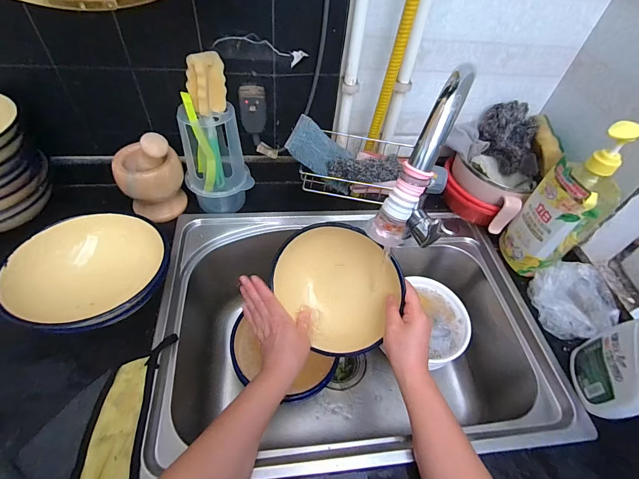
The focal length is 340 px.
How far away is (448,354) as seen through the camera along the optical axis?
571mm

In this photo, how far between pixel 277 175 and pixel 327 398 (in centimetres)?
43.7

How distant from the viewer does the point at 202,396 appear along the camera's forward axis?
56.6 cm

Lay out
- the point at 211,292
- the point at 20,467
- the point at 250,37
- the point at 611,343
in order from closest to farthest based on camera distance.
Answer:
the point at 20,467 → the point at 611,343 → the point at 250,37 → the point at 211,292

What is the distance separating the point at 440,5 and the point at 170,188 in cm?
50.7

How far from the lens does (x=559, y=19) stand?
0.546 metres

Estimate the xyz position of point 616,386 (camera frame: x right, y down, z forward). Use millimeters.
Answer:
(367, 182, 416)

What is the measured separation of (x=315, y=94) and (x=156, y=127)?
28.3 cm

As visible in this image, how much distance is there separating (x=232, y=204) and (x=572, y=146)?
0.636 metres

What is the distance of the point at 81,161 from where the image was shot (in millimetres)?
617

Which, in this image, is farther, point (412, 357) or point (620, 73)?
point (620, 73)

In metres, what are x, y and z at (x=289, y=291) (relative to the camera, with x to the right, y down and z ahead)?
(-0.051, 0.086, 0.556)

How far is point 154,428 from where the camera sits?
1.316 ft

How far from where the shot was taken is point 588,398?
44.9 cm

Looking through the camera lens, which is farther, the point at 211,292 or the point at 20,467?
the point at 211,292

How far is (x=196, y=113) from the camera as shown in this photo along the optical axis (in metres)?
0.507

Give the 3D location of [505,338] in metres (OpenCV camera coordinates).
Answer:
(0.313, 0.167, 0.566)

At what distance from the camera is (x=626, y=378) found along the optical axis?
1.326ft

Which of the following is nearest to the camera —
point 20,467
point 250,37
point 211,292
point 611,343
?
point 20,467

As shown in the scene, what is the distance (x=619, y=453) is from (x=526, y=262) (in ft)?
0.914

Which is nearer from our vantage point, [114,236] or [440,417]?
[440,417]

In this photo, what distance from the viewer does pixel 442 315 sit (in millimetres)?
631

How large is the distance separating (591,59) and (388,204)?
511mm
